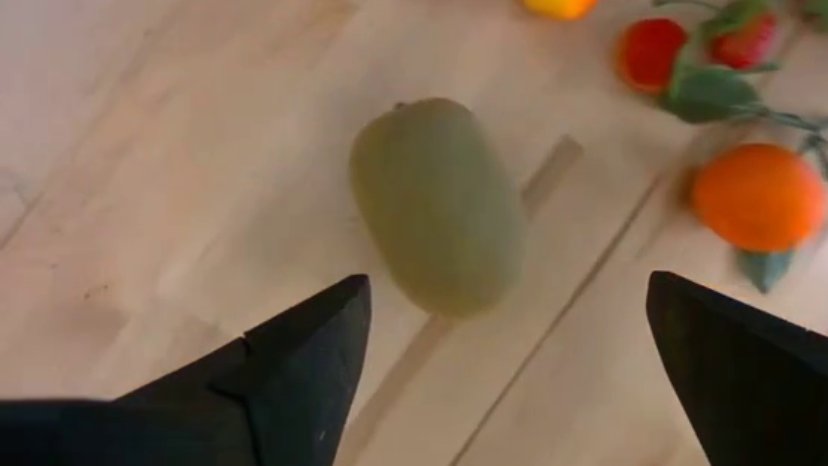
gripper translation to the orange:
3.6 inches to the right; 0.1 inches up; 2.6 inches forward.
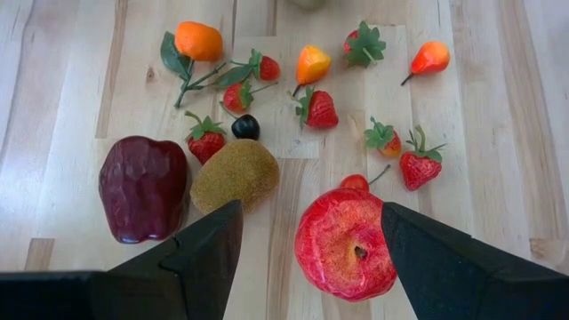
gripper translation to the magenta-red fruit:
1.1 inches to the right; 2.2 inches down; 2.3 inches forward.
